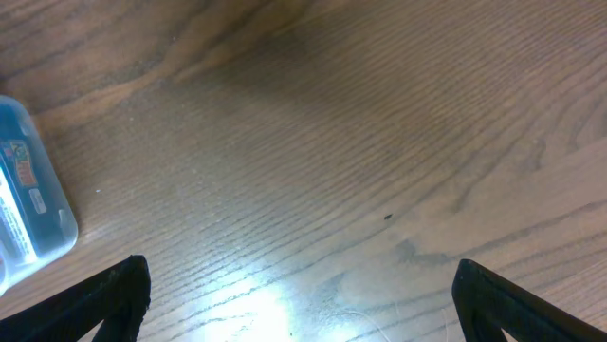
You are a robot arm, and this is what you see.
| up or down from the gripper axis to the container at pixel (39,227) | Down |
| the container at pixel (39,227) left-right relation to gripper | Left |
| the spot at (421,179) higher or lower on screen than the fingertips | Higher |
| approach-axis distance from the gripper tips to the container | 8.2 centimetres |
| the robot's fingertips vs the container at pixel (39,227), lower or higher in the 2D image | Lower |
